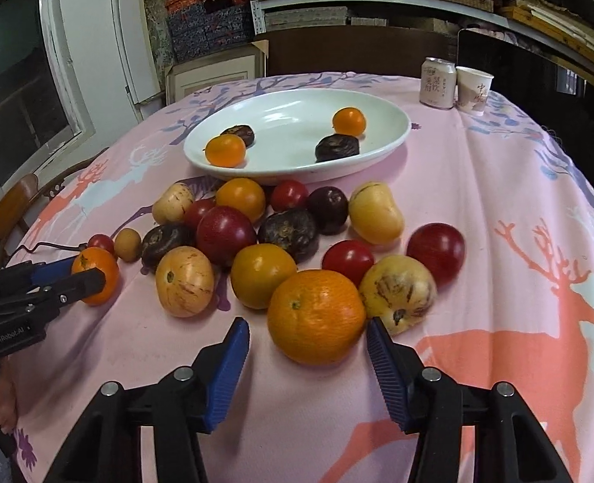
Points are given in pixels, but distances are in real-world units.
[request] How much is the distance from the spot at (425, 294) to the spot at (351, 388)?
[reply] 5.8 cm
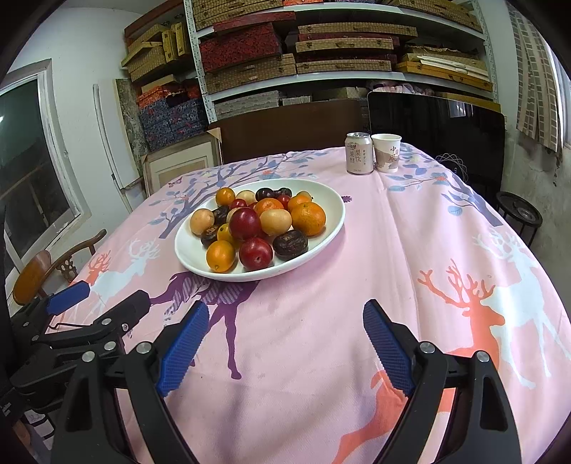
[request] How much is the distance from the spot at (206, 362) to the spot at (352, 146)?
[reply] 46.9 cm
